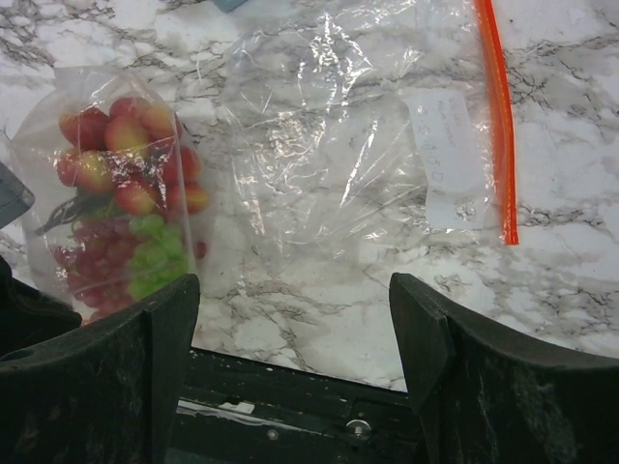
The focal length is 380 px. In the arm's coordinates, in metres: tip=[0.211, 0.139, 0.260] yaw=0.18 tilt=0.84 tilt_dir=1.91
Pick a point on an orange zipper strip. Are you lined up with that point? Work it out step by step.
Orange zipper strip: pixel (501, 120)
Spot straight below the gripper: (343, 238)
Gap right in the picture ≈ 0.151 m
Gap up in the picture ≈ 0.113 m
Picture right, in the arm's axes = (cos(yaw), sin(yaw)) = (cos(0.18), sin(0.18)) = (0.984, 0.179)
Picture up, in the arm's axes = (-sin(yaw), cos(yaw)) = (-0.179, 0.984)
Move = gap right × picture right + gap up × picture up = 0.151 × (0.984, 0.179) + 0.113 × (-0.179, 0.984) = (0.128, 0.138) m
Target = tip + move = (0.211, 0.139) + (0.128, 0.138) = (0.339, 0.277) m
Length of the move = √(0.128² + 0.138²) = 0.188 m
Lined up (within 0.02 m)? 0.188 ≥ 0.02, so no
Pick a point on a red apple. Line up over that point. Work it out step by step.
Red apple: pixel (82, 130)
Spot straight below the gripper: (343, 238)
Gap right in the picture ≈ -0.213 m
Gap up in the picture ≈ 0.099 m
Picture right, in the arm's axes = (cos(yaw), sin(yaw)) = (cos(0.18), sin(0.18)) = (0.984, 0.179)
Picture up, in the arm's axes = (-sin(yaw), cos(yaw)) = (-0.179, 0.984)
Move = gap right × picture right + gap up × picture up = -0.213 × (0.984, 0.179) + 0.099 × (-0.179, 0.984) = (-0.227, 0.059) m
Target = tip + move = (0.211, 0.139) + (-0.227, 0.059) = (-0.016, 0.198) m
Length of the move = √((-0.227)² + 0.059²) = 0.235 m
Lined up before the move (within 0.02 m)? 0.235 ≥ 0.02, so no
